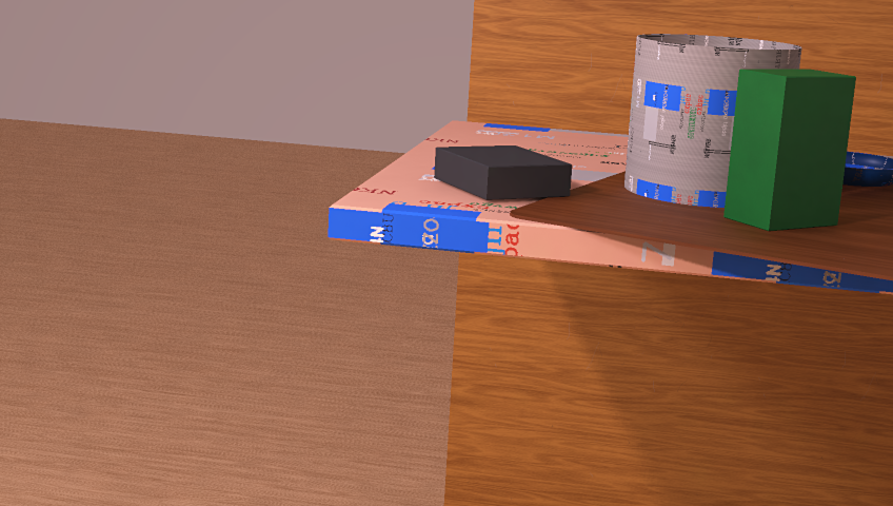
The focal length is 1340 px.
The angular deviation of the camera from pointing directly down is 77°.
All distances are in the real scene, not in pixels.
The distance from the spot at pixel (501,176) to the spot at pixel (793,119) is 227 millimeters.
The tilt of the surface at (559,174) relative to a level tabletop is 90°.
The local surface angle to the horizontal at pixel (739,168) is 90°.
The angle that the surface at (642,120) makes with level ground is 90°.
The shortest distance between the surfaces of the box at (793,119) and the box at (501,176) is 127 millimeters.
